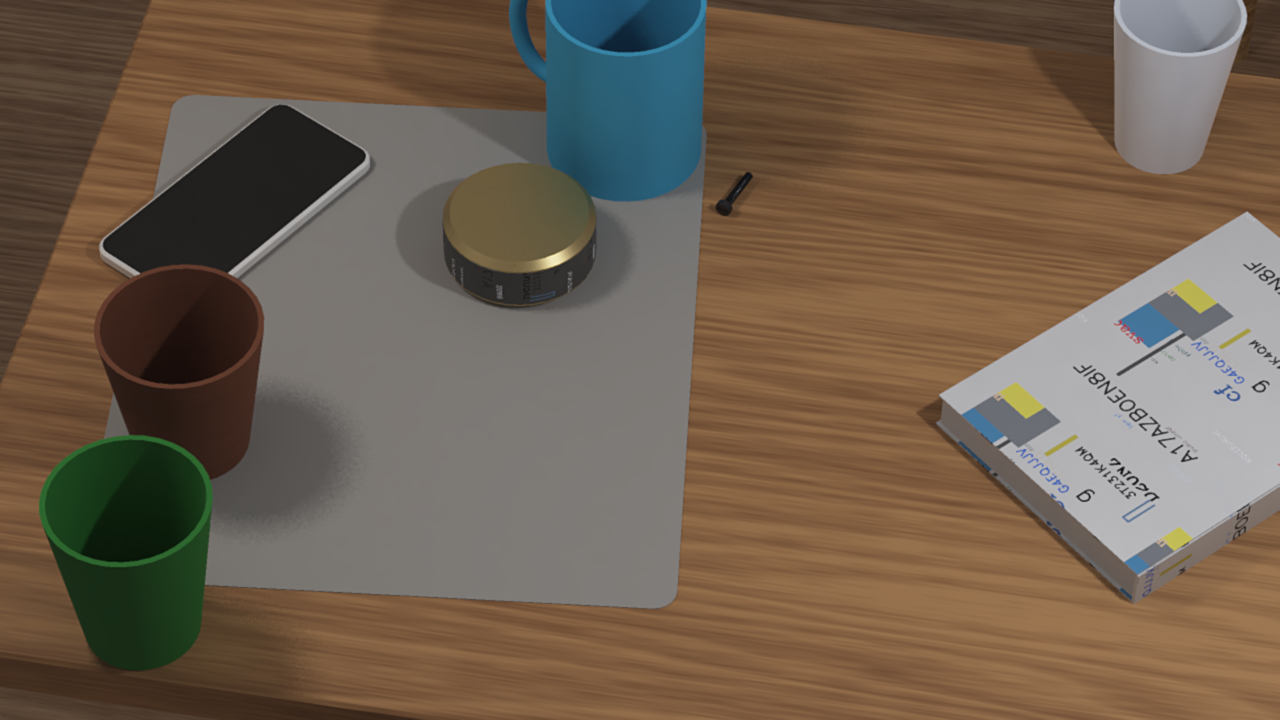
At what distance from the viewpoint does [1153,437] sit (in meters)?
1.979

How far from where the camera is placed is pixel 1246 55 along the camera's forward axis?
3.228m

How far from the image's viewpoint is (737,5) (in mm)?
3267

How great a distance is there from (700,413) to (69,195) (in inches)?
47.42

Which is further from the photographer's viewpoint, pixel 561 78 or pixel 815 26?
pixel 815 26

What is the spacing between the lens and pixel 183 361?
2.000 metres

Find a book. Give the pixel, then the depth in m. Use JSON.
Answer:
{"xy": [1144, 412], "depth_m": 1.991}

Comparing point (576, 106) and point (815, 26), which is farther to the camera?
point (815, 26)

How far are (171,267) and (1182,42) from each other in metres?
0.599

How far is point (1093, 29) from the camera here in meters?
3.252

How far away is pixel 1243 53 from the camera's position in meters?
3.221

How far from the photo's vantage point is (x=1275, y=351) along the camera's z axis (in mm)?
2022

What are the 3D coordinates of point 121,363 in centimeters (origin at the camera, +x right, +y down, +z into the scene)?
(-27.2, 0.2, 196.7)

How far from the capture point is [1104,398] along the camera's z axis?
1997 mm

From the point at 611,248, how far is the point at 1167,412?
32.8 cm

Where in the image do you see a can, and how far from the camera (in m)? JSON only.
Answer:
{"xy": [519, 234], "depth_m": 2.057}

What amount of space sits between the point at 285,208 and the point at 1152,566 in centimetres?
53.3

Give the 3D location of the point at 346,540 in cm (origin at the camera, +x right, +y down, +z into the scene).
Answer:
(-15.3, 9.4, 195.4)
